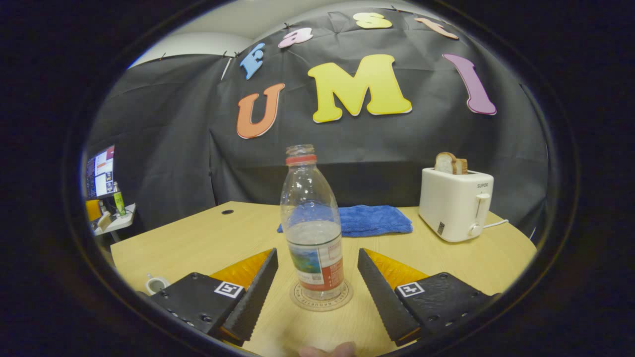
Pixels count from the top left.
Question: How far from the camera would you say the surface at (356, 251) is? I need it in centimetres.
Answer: Roughly 29.8 centimetres from the viewpoint.

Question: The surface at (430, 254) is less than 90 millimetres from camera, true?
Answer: No

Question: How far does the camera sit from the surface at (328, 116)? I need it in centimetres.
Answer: It's about 54.1 centimetres away.

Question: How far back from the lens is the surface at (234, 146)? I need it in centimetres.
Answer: The surface at (234, 146) sits about 77.0 centimetres away.

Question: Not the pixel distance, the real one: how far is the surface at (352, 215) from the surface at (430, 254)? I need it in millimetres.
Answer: It comes to 232 millimetres.

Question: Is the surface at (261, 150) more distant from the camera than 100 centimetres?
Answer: No

